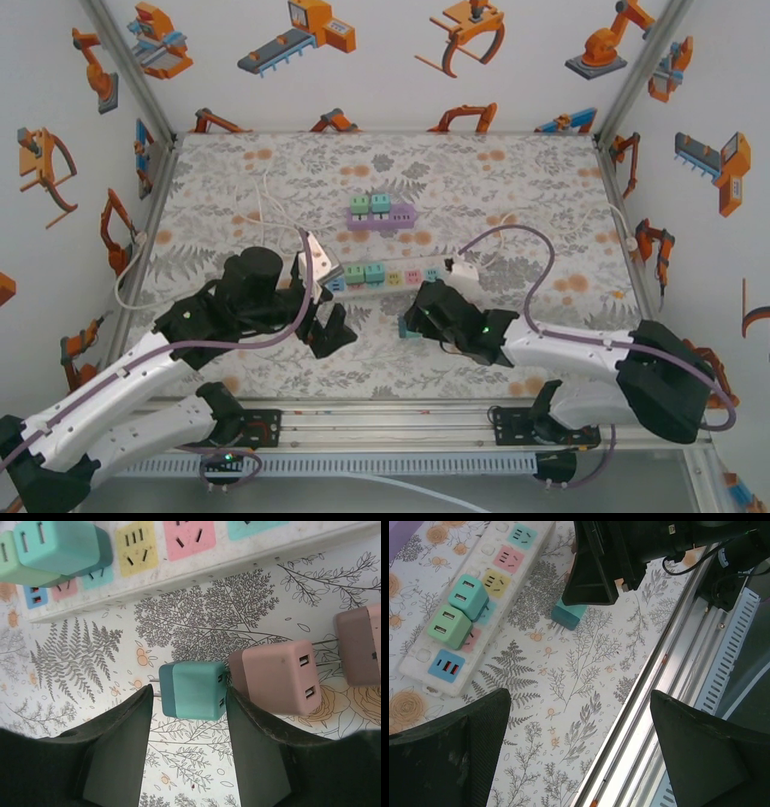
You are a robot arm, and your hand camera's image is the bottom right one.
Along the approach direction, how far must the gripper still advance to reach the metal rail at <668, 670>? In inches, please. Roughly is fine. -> About 6 inches.
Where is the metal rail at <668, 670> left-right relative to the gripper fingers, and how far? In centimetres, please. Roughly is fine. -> Just about 14 centimetres right.
